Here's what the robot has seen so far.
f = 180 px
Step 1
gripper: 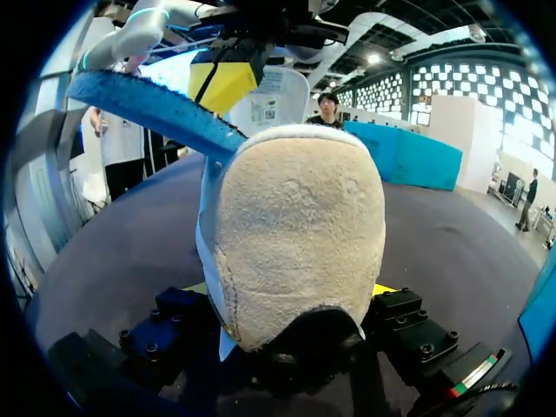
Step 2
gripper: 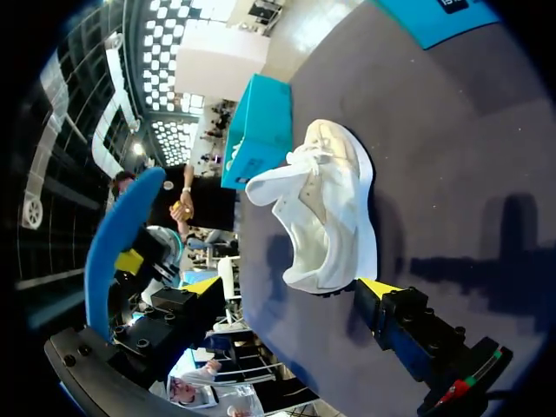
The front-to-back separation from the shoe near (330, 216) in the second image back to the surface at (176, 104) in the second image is 202.1 inches.
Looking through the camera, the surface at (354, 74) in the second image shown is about 10.6 inches away.
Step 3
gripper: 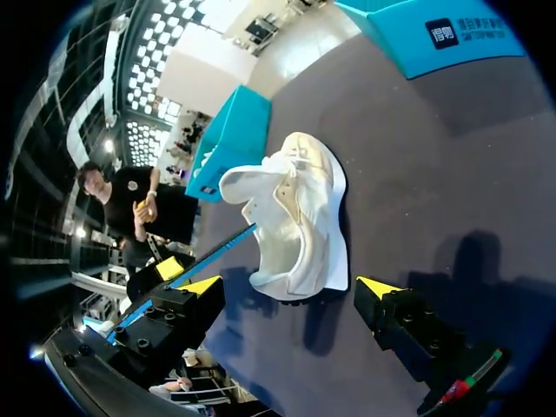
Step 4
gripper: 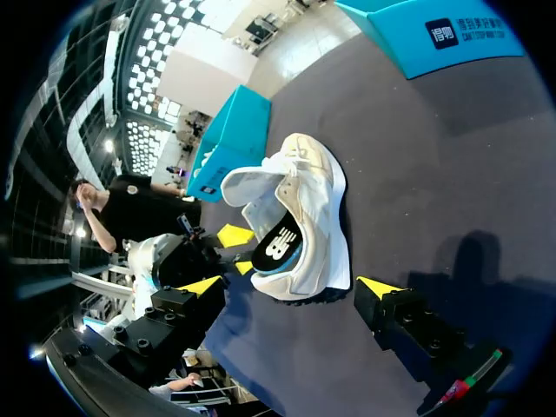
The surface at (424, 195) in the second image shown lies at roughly 6.9 inches from the camera.
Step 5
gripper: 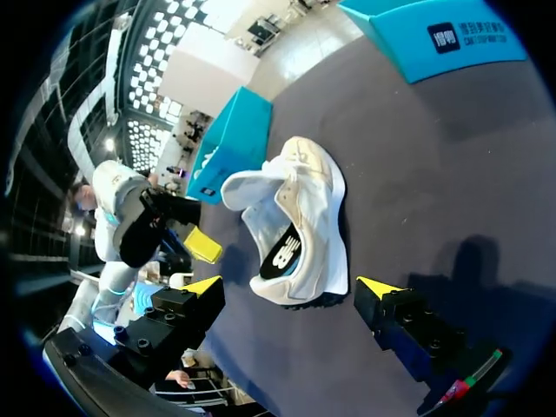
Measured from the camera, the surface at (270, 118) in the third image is 21.2 inches away.
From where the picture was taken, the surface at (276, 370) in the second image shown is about 81.0 inches away.
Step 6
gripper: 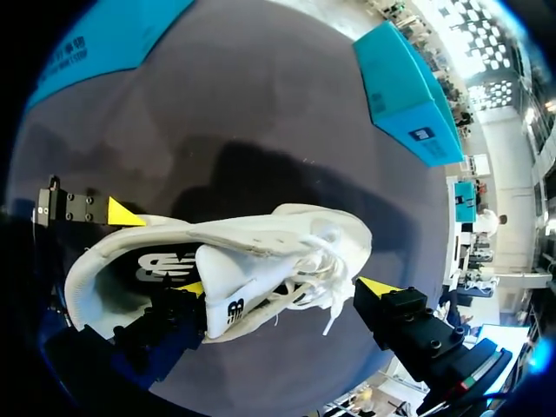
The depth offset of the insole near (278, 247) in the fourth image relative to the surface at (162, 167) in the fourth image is -216.4 inches.
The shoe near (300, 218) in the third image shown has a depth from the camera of 8.0 inches.
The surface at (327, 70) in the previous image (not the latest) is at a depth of 15.6 inches.
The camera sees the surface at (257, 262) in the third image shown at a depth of 15.7 inches.
